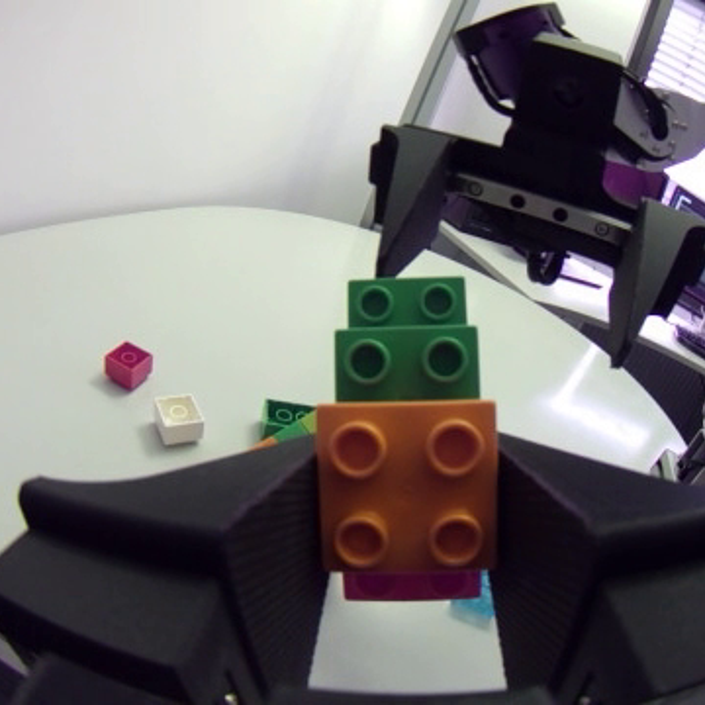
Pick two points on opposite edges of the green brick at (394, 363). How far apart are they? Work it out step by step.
Physical size ≈ 3.1 cm
Endpoints: (335, 365), (478, 361)
Apparent size = √((478 − 335)² + (365 − 361)²) = 143 px
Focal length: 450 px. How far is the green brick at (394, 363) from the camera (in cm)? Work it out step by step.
Distance from the camera = focal length × physical size ÷ apparent size = 450 × 3.1 ÷ 143 = 9.8 cm
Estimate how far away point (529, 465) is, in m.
0.07
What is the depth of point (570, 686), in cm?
4.1
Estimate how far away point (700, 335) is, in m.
1.47
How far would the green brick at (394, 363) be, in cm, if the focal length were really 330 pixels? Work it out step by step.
Distance from the camera = focal length × physical size ÷ apparent size = 330 × 3.1 ÷ 143 = 7.2 cm
